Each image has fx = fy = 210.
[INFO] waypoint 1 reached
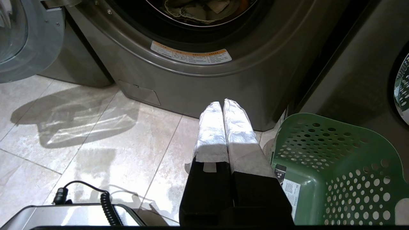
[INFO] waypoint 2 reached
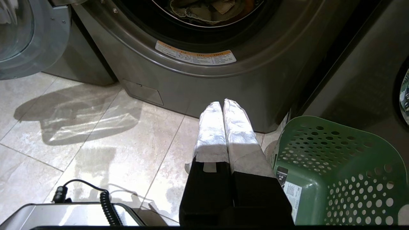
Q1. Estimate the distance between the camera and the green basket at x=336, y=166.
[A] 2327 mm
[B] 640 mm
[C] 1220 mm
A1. B

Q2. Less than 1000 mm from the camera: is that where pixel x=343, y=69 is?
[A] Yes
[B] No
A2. A

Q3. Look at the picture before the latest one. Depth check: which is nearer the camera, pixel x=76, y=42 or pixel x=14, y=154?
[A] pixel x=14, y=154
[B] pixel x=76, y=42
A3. B

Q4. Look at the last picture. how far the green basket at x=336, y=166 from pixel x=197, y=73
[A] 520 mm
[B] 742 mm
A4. A

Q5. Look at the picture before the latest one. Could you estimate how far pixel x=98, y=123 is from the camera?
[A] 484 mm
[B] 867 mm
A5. B

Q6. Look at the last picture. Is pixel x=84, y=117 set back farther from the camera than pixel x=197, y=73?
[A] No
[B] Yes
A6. B

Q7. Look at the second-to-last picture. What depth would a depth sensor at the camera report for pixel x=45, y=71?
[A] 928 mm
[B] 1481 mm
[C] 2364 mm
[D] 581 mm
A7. A

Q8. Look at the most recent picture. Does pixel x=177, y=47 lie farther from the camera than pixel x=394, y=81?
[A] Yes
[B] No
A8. A

